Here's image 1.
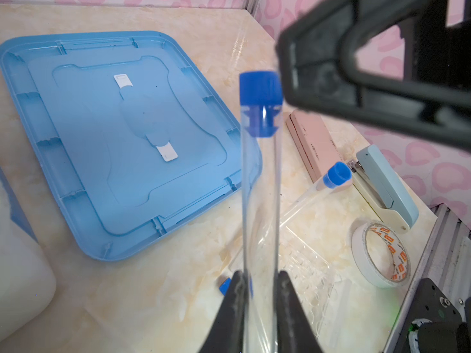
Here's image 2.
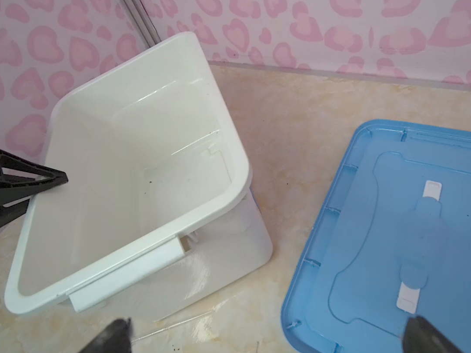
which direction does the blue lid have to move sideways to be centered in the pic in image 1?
right
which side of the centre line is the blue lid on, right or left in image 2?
right
